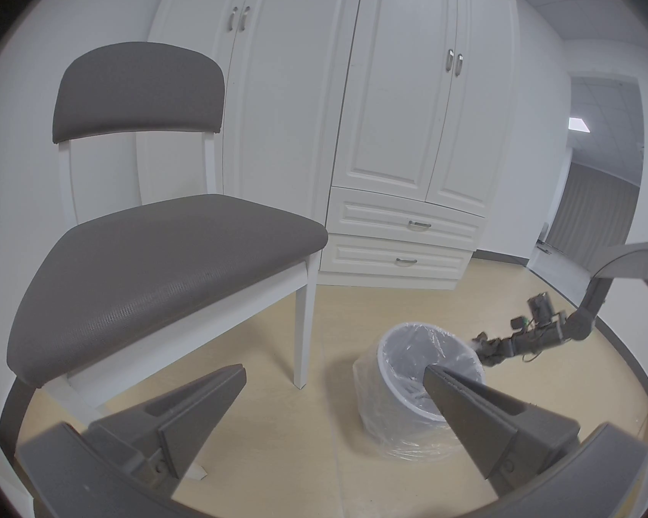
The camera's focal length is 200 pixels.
Let me check the distance from point 239,253 to point 410,378. Report lengths in inches.
=> 17.0 inches
I'd like to know the distance between point 175,337 and point 255,272. Report lengths in inches.
=> 3.8 inches
Point 175,337 nearer to the lens than point 393,337? Write 1 for yes and 0 for no.
=> 1
Depth of point 265,197 minus depth of point 239,253 (inches)?
=> 20.8 inches
So how far away from us is point 255,272 in this picture (inches)?
=> 7.3 inches
Is point 494,250 more distant from the camera than 100 inches? Write 1 for yes and 0 for no.
=> 0
Is point 410,378 less than 7 inches away from where the picture was taken? Write 1 for yes and 0 for no.
=> 0
How far off is point 265,197 from point 494,250 (inches)?
=> 81.2 inches
